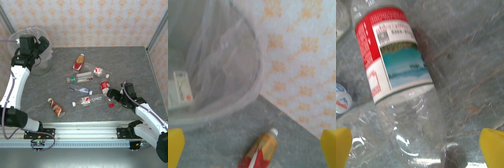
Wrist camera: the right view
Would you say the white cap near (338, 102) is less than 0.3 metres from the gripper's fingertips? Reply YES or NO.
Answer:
YES
